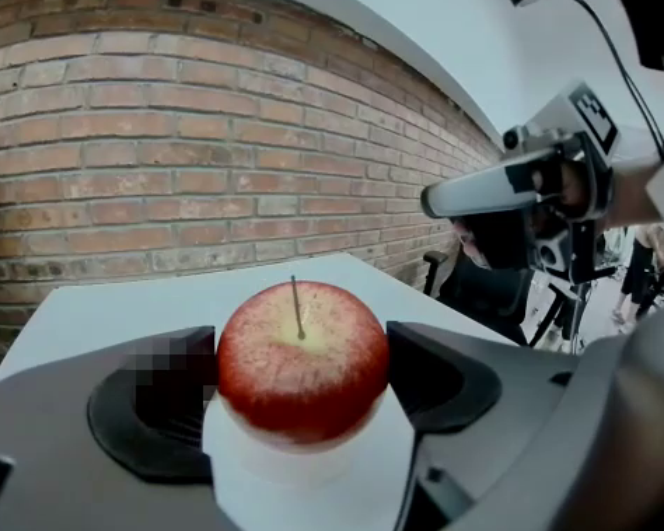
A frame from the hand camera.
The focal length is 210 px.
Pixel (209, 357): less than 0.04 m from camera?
No.
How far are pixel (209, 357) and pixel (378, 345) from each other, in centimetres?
Roughly 6.5 cm.
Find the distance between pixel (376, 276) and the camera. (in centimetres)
Roughly 56.0 cm.
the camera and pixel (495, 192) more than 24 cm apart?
No.
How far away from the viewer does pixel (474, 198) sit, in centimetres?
Roughly 12.4 cm.
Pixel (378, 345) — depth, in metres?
Roughly 0.079 m.
